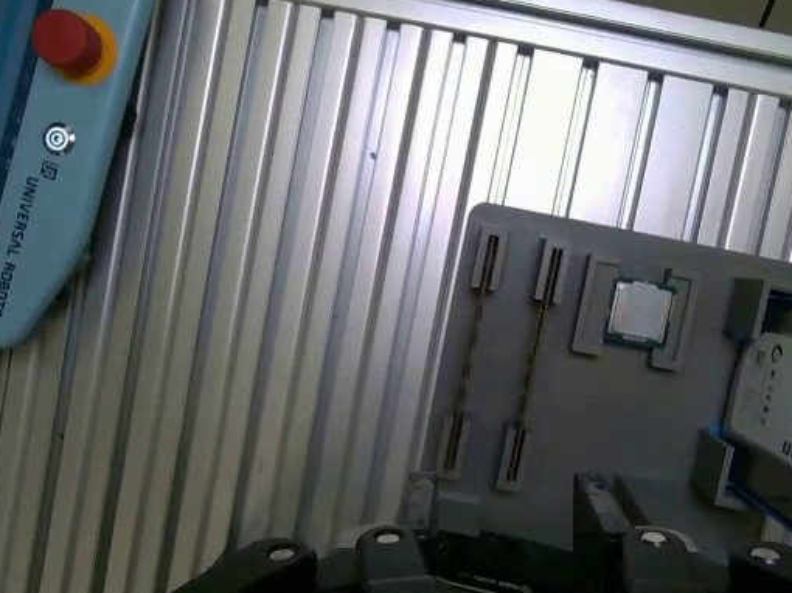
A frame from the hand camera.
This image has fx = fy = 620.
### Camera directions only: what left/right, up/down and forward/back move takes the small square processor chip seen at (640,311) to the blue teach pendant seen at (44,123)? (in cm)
Left: 32.7 cm, then up: 10.2 cm, then back: 2.0 cm.

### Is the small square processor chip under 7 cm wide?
Yes.

